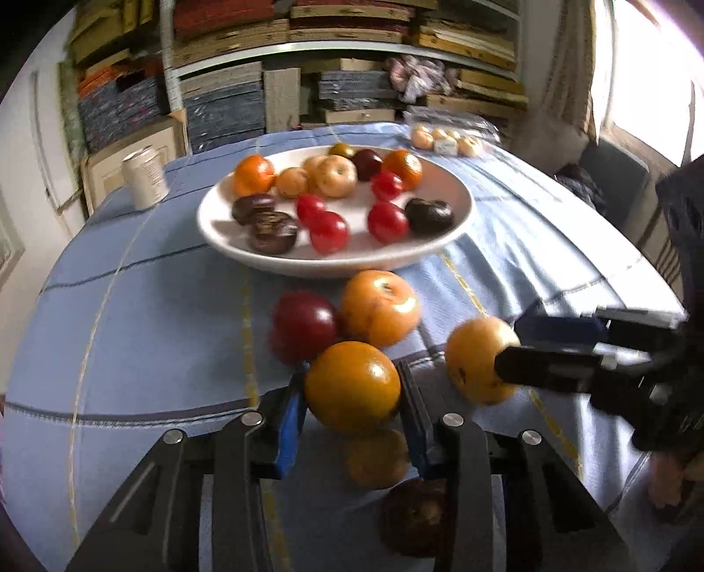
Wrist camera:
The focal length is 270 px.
Prompt: depth from camera for the white drink can
In cm, please.
Response: 25.9 cm

Prompt: Quick check: width of the orange fruit @ (353, 384) (cm)?
Response: 3.5 cm

Prompt: The dark brown fruit @ (272, 231) or the orange fruit @ (353, 384): which one is farther away from the camera?
Response: the dark brown fruit

Prompt: How far does the camera sit from the small yellow fruit @ (375, 459) (cm)?
Response: 9.5 cm

